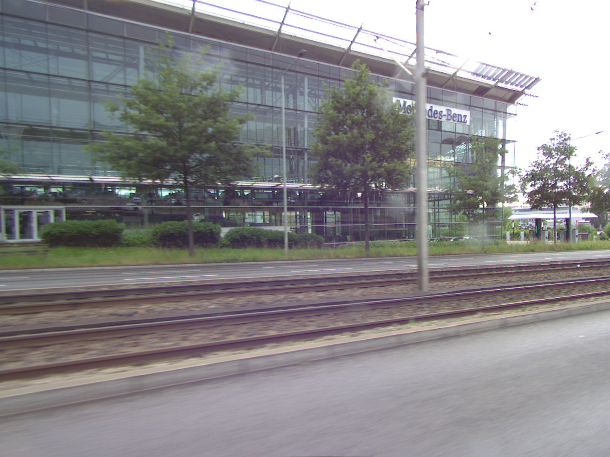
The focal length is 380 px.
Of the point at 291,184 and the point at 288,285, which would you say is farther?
the point at 291,184

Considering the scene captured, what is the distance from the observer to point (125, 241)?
2556 cm

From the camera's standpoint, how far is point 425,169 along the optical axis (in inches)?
389

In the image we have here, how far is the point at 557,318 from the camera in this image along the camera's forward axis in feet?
20.2

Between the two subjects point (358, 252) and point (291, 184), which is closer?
point (358, 252)

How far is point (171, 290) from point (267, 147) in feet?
42.4

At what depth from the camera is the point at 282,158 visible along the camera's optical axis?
23878mm

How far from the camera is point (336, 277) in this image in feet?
38.3

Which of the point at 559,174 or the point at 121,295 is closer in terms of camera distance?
the point at 121,295

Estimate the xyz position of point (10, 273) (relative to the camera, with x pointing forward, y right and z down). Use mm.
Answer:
(14940, -11106, 1639)

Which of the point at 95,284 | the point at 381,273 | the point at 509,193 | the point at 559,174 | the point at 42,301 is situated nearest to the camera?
the point at 42,301

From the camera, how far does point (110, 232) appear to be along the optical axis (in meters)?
24.9

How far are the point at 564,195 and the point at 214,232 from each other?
1297 inches

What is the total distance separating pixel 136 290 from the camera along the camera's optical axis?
9126mm

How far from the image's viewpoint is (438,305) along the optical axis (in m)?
7.96

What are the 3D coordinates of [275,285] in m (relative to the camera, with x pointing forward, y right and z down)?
(9.09, -0.69, 1.33)

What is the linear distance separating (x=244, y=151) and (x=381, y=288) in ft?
40.2

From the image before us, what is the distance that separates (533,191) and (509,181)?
10.9 metres

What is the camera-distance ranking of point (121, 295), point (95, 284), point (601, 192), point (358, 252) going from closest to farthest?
point (121, 295) < point (95, 284) < point (358, 252) < point (601, 192)

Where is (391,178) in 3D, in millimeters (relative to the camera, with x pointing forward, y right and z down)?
(24665, 5781, -3193)

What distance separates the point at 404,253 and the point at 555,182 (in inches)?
938

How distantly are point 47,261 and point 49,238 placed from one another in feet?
24.1

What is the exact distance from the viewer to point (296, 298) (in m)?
8.38
